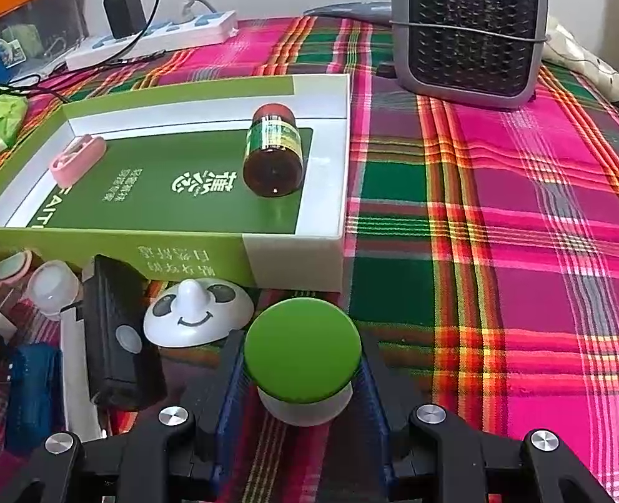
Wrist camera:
**Give the 3D distance separating the spot at pixel (94,452) and the spot at pixel (75,341). Give it in centimetres. A rough figure will do. Just the number.**
10

**At what distance from the camera does the spot at pixel (532,126) appear, in centimetres? A rough figure will do. Just the number.**
25

**Looking at this photo, is the spot at pixel (213,308) or the spot at pixel (94,452) farther from where the picture was taken?**
spot at pixel (213,308)

**How far off is the spot at pixel (213,308) from the spot at pixel (304,121), in centimetres? A rough figure will do. Just the number.**
16

**closest to cam between the spot at pixel (272,70) and the spot at pixel (170,430)?**
spot at pixel (170,430)

